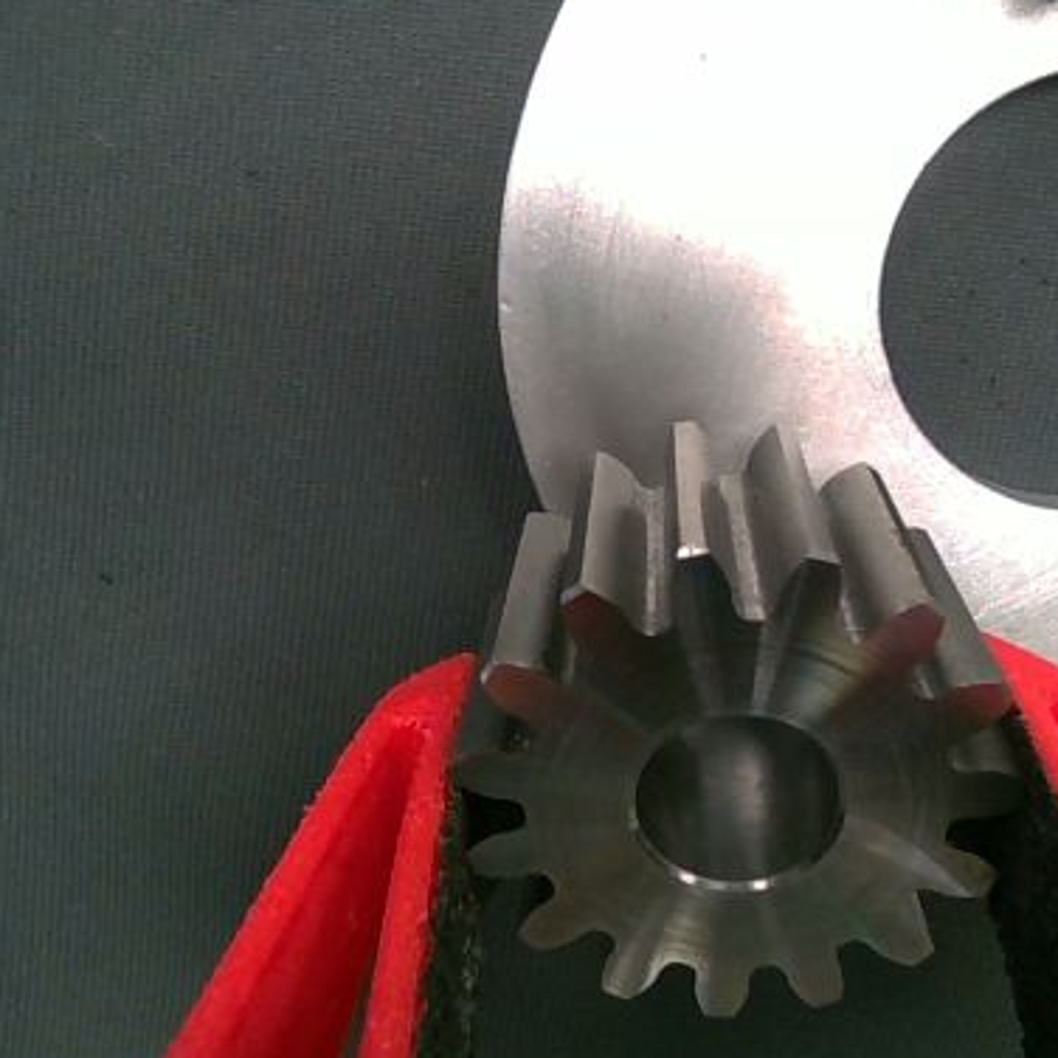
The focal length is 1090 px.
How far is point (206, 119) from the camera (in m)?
0.127
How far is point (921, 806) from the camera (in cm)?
7.8
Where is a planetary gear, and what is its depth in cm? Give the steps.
Position in the image: (741, 730)
Edge pixels: (489, 662), (1011, 789)
Apparent span = √((1011 − 489)² + (789 − 662)²) = 537 px
Real span ≈ 3.8 cm
Depth = focal length × real span ÷ apparent span = 1090 × 3.8 ÷ 537 = 7.7 cm
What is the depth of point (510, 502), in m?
0.134
